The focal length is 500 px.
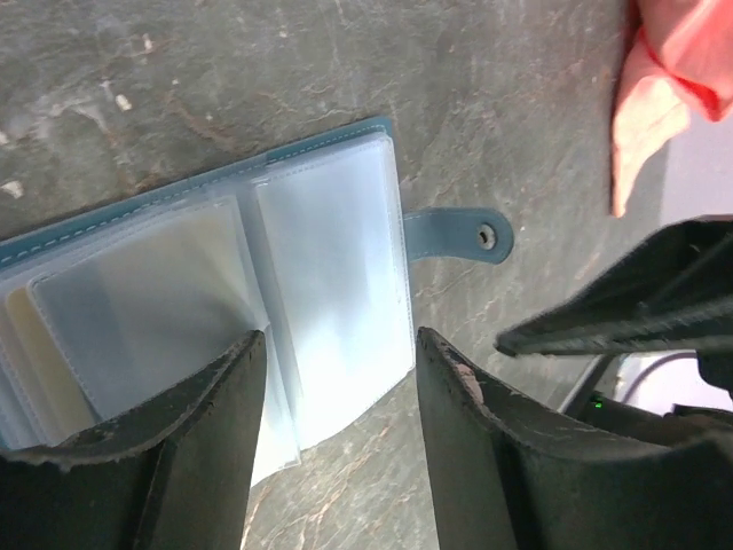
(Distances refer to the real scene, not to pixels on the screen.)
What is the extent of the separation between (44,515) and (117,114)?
97 millimetres

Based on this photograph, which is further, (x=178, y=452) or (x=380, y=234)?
(x=380, y=234)

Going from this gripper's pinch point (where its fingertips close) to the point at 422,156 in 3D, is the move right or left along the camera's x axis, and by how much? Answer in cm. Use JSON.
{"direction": "right", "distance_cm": 3.2}

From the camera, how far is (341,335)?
17.5 centimetres

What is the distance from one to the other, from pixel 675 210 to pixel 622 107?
311mm

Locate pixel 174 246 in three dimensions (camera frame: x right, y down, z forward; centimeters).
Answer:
(-4.9, -0.7, 12.5)

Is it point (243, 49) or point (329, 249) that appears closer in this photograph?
point (243, 49)

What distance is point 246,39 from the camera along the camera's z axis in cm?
13.7

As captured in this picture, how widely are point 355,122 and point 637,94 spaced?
1.015 ft

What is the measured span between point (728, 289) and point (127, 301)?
166 millimetres

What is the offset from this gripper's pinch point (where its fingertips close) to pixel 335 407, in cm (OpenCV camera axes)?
(-0.3, 3.0, 3.3)

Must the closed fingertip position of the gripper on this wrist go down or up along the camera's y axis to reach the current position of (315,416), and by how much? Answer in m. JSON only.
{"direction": "down", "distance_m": 0.031}

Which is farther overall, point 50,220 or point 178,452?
point 50,220

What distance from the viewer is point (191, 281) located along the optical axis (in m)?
0.130

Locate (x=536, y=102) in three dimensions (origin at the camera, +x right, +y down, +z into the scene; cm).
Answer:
(9.7, -9.9, 28.7)

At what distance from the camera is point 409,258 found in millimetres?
214

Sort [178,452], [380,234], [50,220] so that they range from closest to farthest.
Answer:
1. [178,452]
2. [50,220]
3. [380,234]

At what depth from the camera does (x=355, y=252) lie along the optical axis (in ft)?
0.565

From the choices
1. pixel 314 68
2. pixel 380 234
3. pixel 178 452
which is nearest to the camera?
pixel 178 452

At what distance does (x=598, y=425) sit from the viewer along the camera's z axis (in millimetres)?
449

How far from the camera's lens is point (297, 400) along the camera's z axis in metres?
0.168

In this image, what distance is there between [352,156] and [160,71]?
0.211 ft

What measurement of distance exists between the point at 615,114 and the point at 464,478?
384 mm

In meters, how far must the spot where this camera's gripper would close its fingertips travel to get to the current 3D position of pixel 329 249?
0.031

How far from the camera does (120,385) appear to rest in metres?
0.120

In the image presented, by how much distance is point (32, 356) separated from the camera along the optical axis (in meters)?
0.105

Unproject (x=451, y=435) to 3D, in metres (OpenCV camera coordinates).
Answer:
(0.017, 0.031, 0.097)
